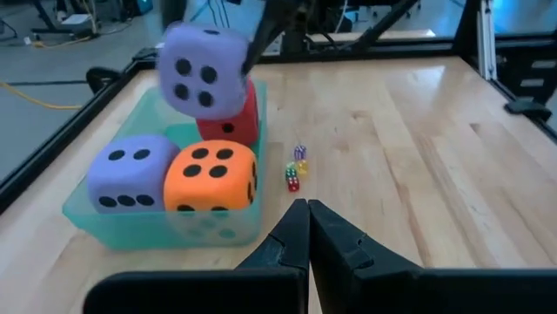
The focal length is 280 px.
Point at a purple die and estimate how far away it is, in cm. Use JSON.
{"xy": [132, 174], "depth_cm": 26.0}
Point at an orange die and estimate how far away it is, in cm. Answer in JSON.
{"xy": [212, 178], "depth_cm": 25.2}
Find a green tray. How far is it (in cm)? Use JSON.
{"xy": [82, 214], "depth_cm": 25.3}
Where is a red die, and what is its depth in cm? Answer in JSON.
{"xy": [233, 124], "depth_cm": 32.0}
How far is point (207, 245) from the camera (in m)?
0.285
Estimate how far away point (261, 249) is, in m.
0.067
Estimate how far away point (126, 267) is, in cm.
27.9
